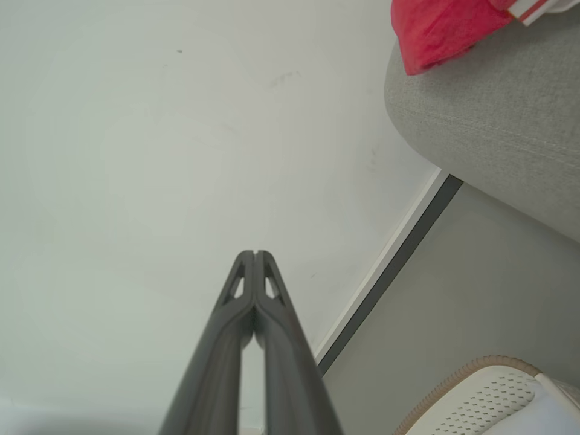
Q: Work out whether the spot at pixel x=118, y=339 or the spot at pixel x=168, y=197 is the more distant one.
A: The spot at pixel x=118, y=339.
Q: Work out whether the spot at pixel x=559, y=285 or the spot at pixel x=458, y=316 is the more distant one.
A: The spot at pixel x=458, y=316.
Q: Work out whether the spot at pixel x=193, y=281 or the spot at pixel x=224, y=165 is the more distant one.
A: The spot at pixel x=193, y=281.
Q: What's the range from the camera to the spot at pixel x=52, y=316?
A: 0.621 m.
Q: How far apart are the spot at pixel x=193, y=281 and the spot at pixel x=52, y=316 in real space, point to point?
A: 0.359 m.
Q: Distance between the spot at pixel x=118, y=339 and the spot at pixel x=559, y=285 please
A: 0.883 m.
